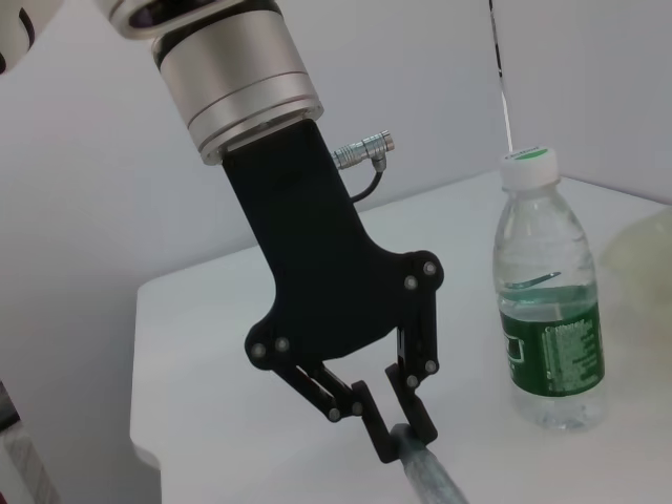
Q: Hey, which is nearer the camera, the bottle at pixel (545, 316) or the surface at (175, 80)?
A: The surface at (175, 80).
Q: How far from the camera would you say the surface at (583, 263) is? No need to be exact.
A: 376 millimeters.
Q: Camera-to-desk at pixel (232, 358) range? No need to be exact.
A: 610 millimeters.
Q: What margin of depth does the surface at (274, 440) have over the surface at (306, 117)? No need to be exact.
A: 206 millimeters.
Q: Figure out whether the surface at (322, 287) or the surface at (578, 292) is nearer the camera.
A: The surface at (322, 287).
